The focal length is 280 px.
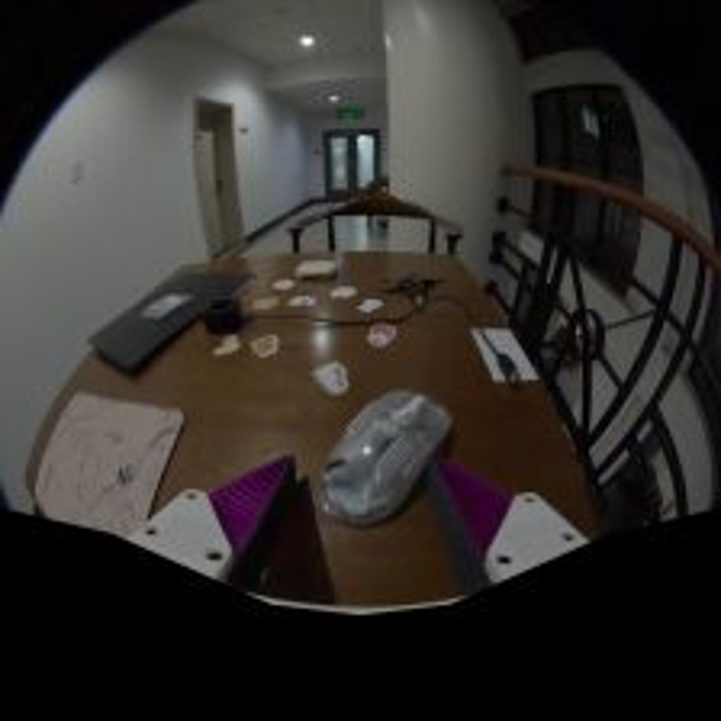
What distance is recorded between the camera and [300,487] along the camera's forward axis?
0.630ft

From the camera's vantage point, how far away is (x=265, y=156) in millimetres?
3402

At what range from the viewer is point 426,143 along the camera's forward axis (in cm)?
109.7

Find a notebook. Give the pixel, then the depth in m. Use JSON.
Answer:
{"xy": [506, 355], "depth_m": 0.291}

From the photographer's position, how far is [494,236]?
126.4 cm

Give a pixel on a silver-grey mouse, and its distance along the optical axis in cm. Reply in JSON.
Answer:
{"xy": [384, 452], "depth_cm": 18.2}

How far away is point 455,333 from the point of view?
0.349 metres

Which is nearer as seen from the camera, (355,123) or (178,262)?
(178,262)

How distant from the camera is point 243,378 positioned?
0.287m

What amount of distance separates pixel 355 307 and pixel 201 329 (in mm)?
233

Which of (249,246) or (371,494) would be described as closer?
(371,494)

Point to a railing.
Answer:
[664, 300]

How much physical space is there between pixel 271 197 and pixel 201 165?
6.290 ft

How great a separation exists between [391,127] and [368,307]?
1.550m

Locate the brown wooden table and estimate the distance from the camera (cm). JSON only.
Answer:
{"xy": [243, 403], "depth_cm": 25.8}

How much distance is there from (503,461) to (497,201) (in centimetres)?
141.5

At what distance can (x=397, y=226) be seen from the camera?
5.395 feet

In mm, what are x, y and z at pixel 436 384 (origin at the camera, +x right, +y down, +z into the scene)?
(76, 25, 277)

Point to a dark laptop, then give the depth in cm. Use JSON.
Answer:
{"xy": [162, 323], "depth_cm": 37.2}

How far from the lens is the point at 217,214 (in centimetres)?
295.0

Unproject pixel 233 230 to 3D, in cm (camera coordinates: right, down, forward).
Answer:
(-172.6, -175.0, 324.2)

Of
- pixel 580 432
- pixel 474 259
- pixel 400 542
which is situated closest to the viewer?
pixel 400 542
